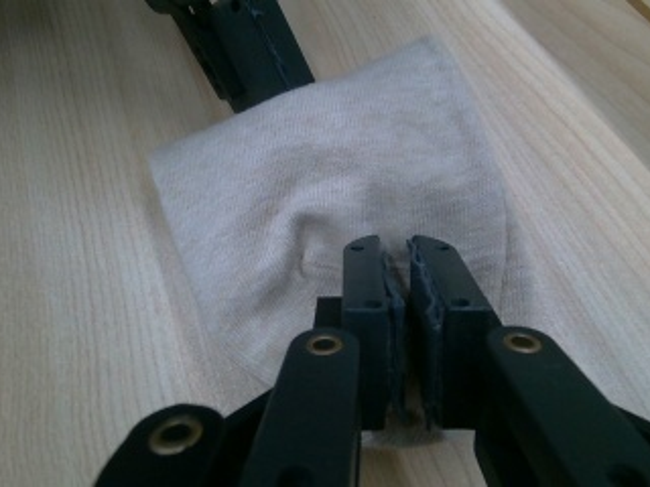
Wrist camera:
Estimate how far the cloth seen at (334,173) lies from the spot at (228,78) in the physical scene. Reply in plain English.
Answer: The distance of the spot at (228,78) from the cloth seen at (334,173) is about 5.2 centimetres.
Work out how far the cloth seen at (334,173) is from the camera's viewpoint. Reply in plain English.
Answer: Relative to the camera, the cloth seen at (334,173) sits at a depth of 9.3 centimetres.
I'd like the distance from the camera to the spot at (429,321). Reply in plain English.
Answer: From the lens, the spot at (429,321) is about 6.9 centimetres away.
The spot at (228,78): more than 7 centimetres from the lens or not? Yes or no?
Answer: Yes.
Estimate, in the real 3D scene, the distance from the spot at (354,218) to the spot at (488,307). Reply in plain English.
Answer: The spot at (354,218) and the spot at (488,307) sit about 3.5 centimetres from each other.
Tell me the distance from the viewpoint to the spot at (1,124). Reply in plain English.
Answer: The photo places the spot at (1,124) at a depth of 16.0 centimetres.
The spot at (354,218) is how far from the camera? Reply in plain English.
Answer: From the lens, the spot at (354,218) is about 9.1 centimetres away.
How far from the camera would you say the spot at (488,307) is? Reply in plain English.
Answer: By my estimate, the spot at (488,307) is 6.5 centimetres from the camera.
